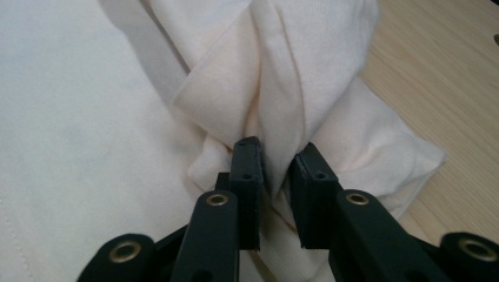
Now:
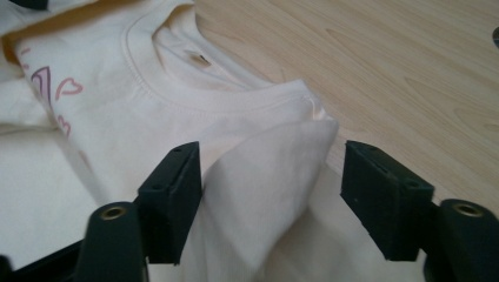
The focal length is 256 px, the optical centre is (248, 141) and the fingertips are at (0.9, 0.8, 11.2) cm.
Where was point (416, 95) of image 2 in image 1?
[441, 52]
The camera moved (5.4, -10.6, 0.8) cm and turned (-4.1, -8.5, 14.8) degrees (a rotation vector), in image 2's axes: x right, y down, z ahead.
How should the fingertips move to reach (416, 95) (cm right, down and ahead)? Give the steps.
Same point in image 1: (441, 52)
Lens distortion: small
Corrected for the turn = (441, 52) rotated by (4.1, 8.5, -14.8) degrees = (479, -43)
Disparity in y = -43 - 95 = -138 px
Pixels from centre = -43 - 141 = -184 px
Depth = (focal length · move down - pixels from centre · move ahead) / disparity = (256 · (-10.6) - (-184) · 0.8) / (-138) = (-2713.6 - (-147.2)) / (-138) = -2566.4 / (-138) = 18.6 cm
Right of the camera = (x - centre x) · depth / focal length = (416 - 248) · 18.6 / 256 = 12.2 cm
Down from the camera = (y - centre y) · depth / focal length = (95 - 141) · 18.6 / 256 = -3.3 cm
From the fingertips = (right, down, depth) - fingertips = (12.2, -3.3, 18.6) - (0.9, 0.8, 11.2) = (11.3, -4.1, 7.4) cm
Between the fingers? no
